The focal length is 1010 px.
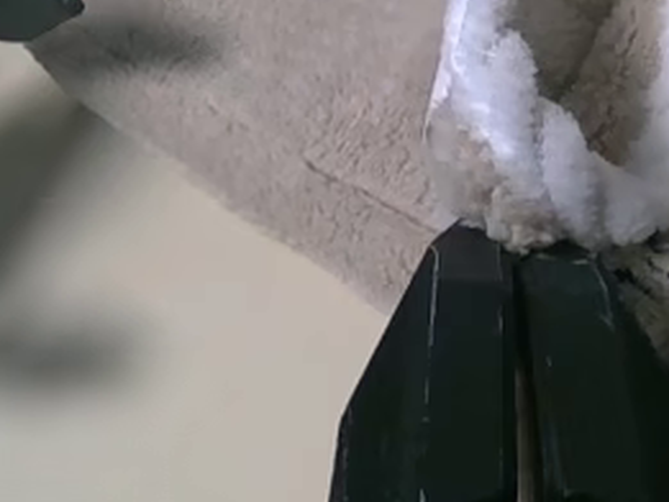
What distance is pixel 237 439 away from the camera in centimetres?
18.7

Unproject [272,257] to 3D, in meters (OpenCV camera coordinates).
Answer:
(-0.012, 0.001, 0.206)

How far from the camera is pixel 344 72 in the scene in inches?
8.28

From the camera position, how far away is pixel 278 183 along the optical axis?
209 millimetres

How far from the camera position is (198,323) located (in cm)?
20.9

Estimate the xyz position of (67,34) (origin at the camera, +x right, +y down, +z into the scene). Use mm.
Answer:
(-75, -61, 285)

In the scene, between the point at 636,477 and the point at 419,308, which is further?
the point at 419,308

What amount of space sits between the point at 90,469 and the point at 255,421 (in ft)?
0.14

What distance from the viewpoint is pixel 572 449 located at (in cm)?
8.3

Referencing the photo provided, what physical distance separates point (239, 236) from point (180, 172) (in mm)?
31

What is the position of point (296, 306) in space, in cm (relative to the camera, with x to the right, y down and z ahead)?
(-0.7, 1.0, 19.5)

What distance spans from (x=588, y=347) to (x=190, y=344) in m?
0.12

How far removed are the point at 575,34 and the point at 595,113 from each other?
0.01m

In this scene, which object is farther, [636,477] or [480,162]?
[480,162]

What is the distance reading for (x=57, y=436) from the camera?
8.62 inches

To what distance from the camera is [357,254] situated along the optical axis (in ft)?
0.61

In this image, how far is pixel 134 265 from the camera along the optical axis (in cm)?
23.4

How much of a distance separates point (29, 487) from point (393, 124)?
0.11 metres

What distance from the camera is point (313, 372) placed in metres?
0.18

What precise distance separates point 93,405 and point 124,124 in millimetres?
74
